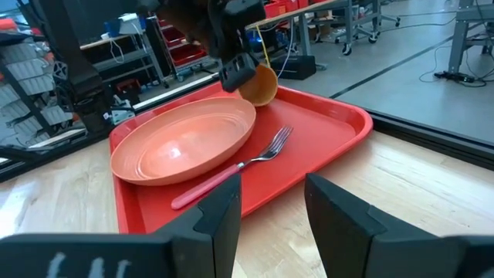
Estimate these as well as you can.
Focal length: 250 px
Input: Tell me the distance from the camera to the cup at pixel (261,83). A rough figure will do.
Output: Estimated at 48 centimetres.
